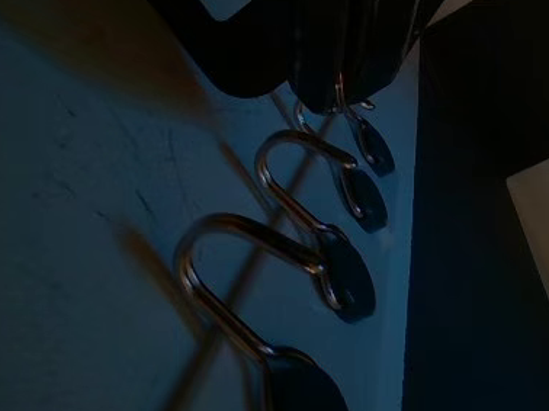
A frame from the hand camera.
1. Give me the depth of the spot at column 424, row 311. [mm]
About 171 millimetres
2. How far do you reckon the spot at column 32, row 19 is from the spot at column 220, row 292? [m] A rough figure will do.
About 0.05 metres
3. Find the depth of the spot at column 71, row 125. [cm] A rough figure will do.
About 8 centimetres
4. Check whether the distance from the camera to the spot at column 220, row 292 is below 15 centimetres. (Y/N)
Y
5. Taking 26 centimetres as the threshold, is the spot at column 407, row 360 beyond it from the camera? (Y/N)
N
